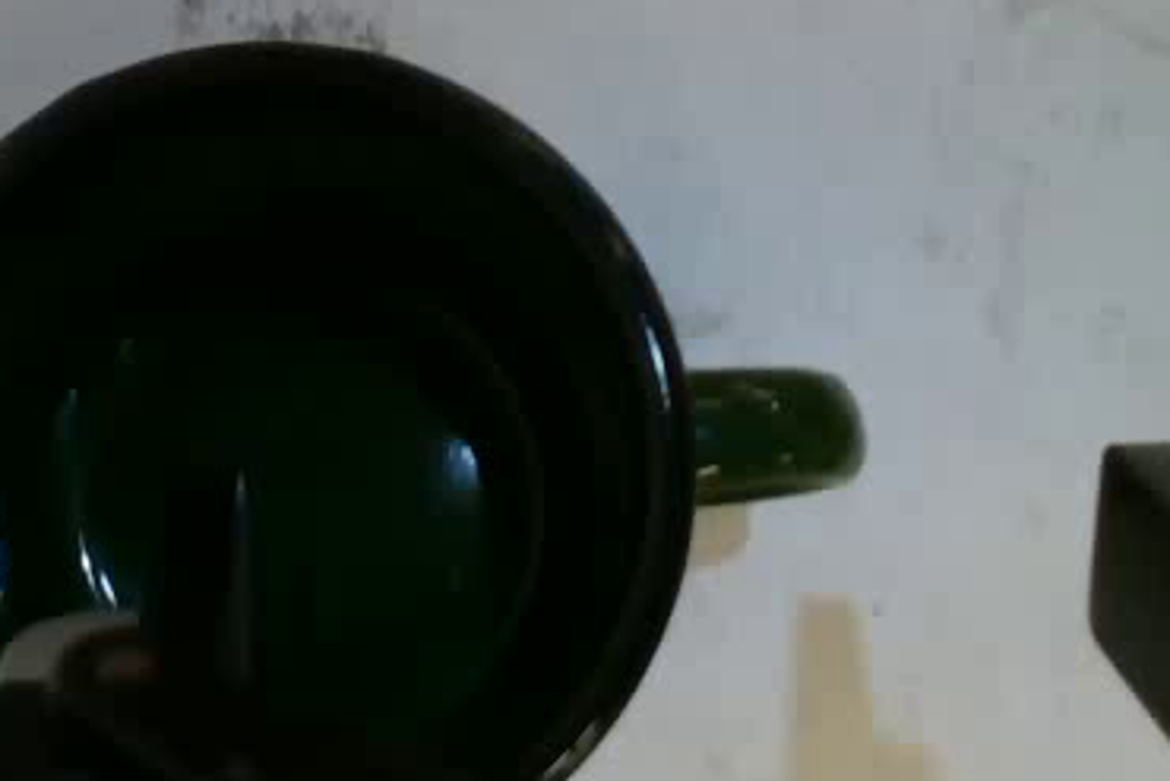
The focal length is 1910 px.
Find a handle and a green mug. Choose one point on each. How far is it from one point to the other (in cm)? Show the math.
Handle: pixel (773, 431), depth ≈ 23.5 cm
Green mug: pixel (270, 412), depth ≈ 24.0 cm
Gap across the image ≈ 6.2 cm
Depth gap = 24.0 - 23.5 = 0.5 cm
Total distance = √(gap across the image² + depth gap²) = √(6.2² + 0.5²) = 6.2 cm
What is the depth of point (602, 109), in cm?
28.3
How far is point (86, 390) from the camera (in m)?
0.24
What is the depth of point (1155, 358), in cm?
26.9
